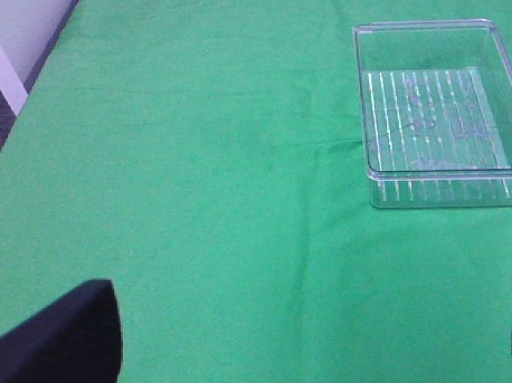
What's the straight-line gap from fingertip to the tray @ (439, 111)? approx. 419 mm
